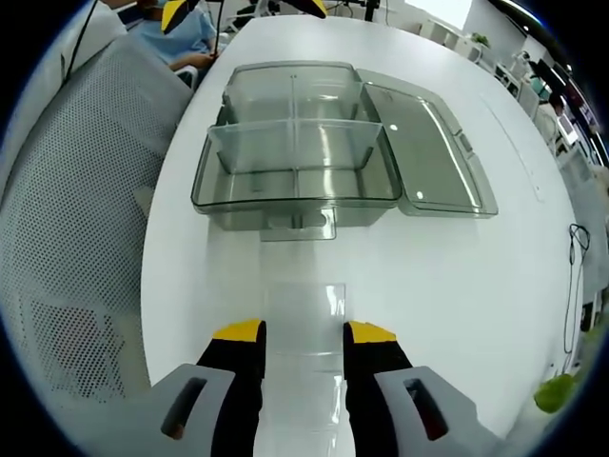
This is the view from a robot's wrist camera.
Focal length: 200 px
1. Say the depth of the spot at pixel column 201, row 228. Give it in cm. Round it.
14 centimetres
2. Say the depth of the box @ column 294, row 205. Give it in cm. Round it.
10 centimetres
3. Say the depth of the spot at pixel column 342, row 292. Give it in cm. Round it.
13 centimetres
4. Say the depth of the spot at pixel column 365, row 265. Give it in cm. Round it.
13 centimetres
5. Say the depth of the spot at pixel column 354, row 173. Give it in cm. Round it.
15 centimetres
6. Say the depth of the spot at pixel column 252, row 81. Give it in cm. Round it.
16 centimetres
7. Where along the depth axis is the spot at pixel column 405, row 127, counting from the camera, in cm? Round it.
15 centimetres
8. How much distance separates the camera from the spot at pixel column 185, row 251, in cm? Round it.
13 centimetres
